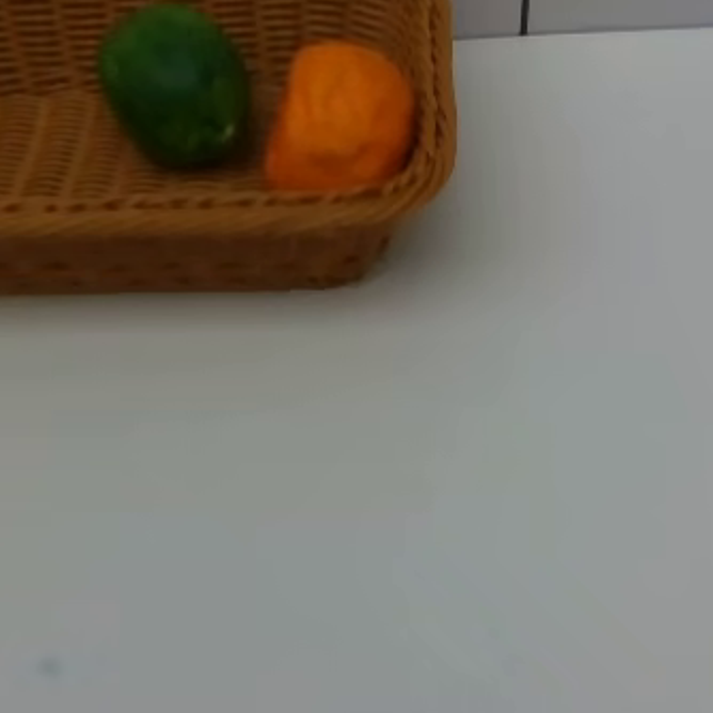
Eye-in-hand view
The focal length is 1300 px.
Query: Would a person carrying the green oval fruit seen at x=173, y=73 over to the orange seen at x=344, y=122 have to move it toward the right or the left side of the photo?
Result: right
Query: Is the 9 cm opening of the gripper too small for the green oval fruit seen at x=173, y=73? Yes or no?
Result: no
